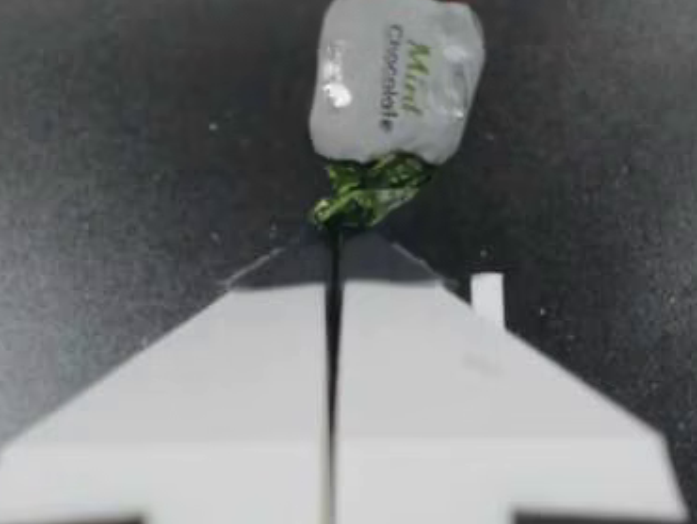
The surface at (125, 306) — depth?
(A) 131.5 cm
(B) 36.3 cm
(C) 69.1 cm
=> (B) 36.3 cm
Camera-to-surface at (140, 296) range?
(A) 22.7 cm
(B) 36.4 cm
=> (B) 36.4 cm
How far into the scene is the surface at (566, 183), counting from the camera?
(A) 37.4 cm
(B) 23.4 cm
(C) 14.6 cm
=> (A) 37.4 cm
